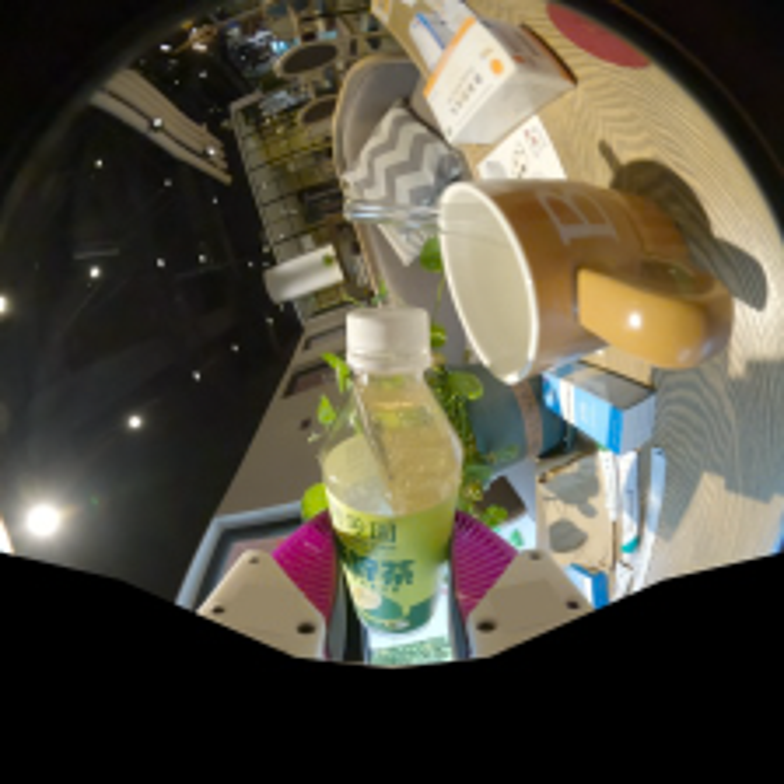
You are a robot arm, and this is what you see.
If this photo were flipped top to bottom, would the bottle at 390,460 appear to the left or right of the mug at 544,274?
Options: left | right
left
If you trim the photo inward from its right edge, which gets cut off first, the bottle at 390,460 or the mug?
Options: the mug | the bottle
the mug
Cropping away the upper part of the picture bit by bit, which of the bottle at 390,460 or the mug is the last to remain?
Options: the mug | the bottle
the bottle
